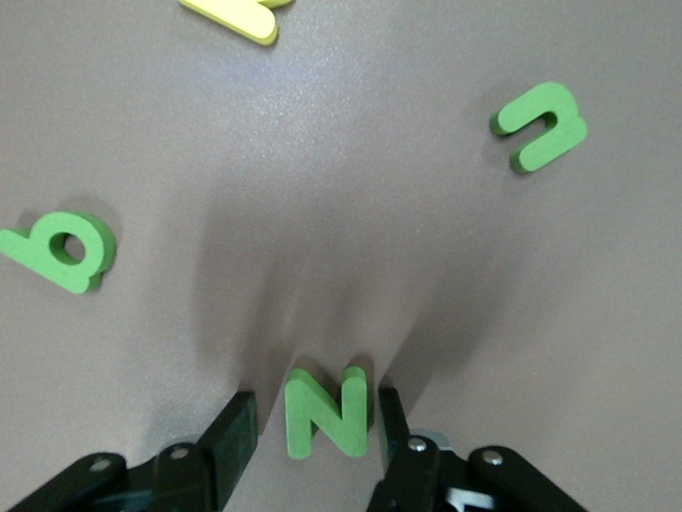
Prompt: What's the z-distance of point <516, 177> from the camera?
A: 14.1 cm
B: 9.0 cm
Response: A

Prompt: At what distance from the camera does point <110, 275> appear?
A: 14.2 cm
B: 28.9 cm
C: 58.8 cm
Response: A

Prompt: Give the depth of point <388, 456> relative to the camera.
A: 3.5 cm
B: 5.3 cm
C: 8.1 cm
D: 12.3 cm
Response: D

Prompt: In this picture, how far from the camera is point <531, 305>?
A: 25.4 cm
B: 15.0 cm
C: 43.2 cm
D: 8.8 cm
Response: B

